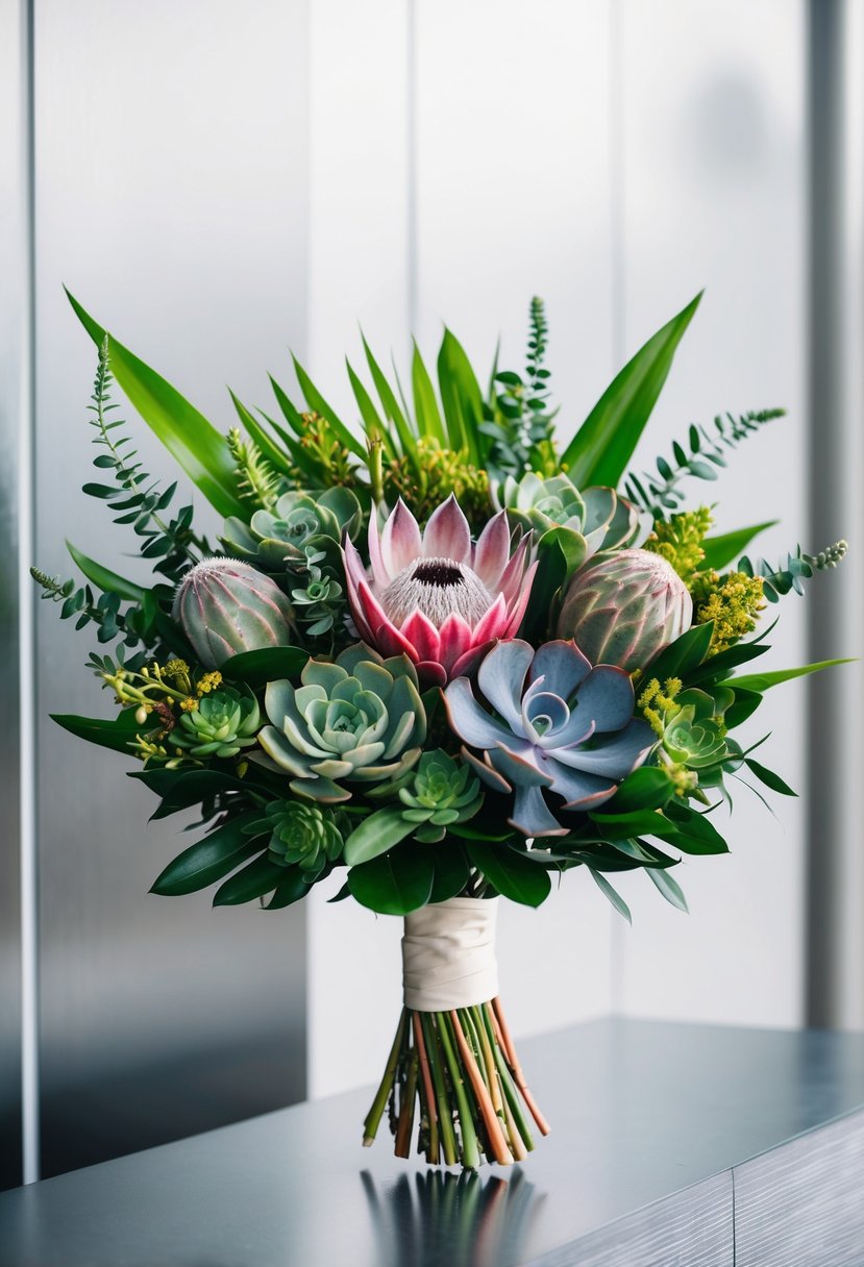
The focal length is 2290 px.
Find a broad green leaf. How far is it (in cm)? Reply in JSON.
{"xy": [172, 422], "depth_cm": 119.1}
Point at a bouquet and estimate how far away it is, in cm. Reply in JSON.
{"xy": [433, 670], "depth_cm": 108.6}
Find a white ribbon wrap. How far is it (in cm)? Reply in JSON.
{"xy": [450, 954], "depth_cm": 117.2}
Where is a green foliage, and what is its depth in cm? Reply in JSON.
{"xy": [624, 410], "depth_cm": 123.9}
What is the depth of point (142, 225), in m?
1.37
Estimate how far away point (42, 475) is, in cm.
129.2
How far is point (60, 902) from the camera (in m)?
1.30
